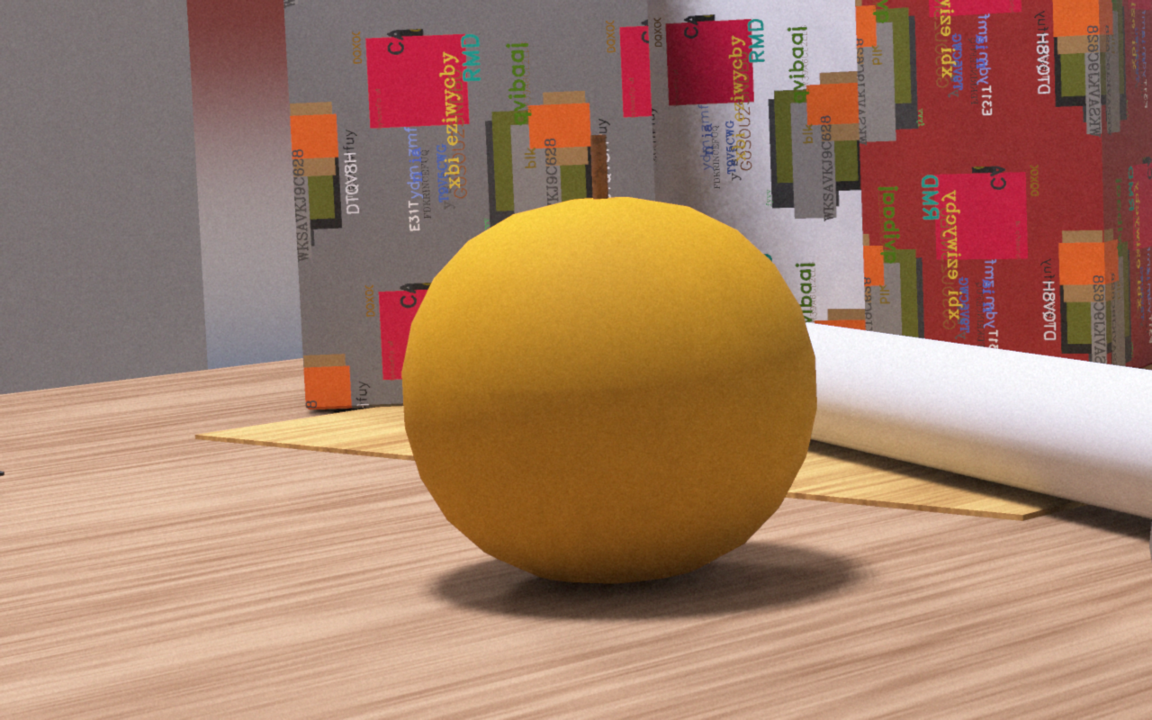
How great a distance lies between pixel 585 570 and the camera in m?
0.39

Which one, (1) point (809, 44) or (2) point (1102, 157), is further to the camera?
(1) point (809, 44)

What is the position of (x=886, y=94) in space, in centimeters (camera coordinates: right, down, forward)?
(8.1, -6.9, 65.7)

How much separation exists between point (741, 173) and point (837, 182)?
29mm

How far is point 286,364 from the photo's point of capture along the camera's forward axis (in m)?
0.80

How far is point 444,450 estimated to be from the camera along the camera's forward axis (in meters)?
0.39

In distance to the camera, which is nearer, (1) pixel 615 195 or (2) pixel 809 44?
(1) pixel 615 195

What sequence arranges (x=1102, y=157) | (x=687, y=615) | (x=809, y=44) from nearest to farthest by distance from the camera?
(x=687, y=615) → (x=1102, y=157) → (x=809, y=44)

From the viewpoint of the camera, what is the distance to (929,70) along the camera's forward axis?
2.136ft

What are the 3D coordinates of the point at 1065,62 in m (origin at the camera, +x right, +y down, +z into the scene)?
(0.123, -0.075, 0.634)

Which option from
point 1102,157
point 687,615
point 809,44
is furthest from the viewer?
point 809,44

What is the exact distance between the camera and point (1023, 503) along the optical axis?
1.505 feet

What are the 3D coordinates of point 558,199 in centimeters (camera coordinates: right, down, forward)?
(-0.4, -4.1, 64.9)

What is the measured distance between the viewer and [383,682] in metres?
0.34

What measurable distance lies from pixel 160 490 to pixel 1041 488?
0.19 m

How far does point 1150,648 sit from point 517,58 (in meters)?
0.34

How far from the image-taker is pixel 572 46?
64.5 centimetres

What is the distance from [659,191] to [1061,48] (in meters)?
0.15

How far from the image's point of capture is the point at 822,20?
72.1cm

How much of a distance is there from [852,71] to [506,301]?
358 mm

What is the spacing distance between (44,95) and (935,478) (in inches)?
216.86

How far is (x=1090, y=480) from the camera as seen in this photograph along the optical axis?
1.415 ft
